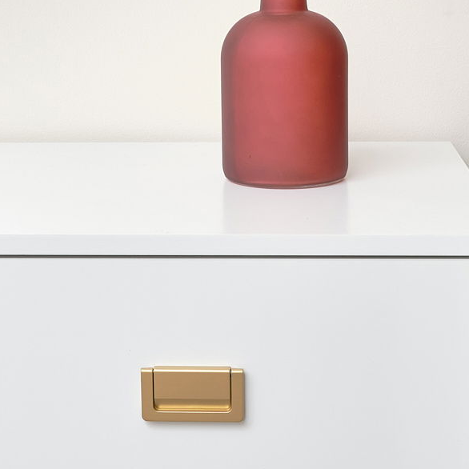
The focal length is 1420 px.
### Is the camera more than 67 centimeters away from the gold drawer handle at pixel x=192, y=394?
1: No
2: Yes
2

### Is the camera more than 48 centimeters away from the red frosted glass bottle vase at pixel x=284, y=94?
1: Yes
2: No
1

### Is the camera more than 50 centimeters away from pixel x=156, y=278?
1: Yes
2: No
1

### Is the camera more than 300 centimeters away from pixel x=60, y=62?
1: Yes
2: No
2

